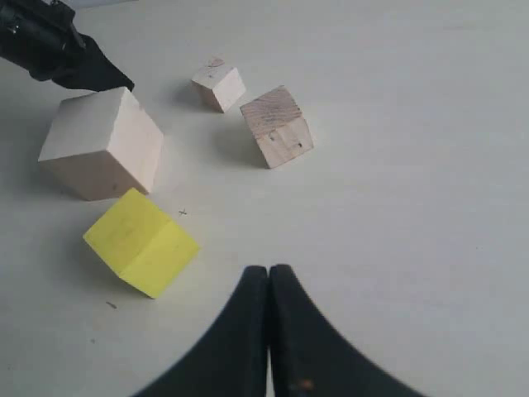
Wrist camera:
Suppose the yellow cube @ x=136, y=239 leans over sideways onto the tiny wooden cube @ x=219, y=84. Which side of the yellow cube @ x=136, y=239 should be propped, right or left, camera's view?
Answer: Right.
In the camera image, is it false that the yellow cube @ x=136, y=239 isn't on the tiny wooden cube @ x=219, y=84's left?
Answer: Yes.
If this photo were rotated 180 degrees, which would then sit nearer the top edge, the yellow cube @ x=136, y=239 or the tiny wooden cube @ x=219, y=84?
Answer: The yellow cube.
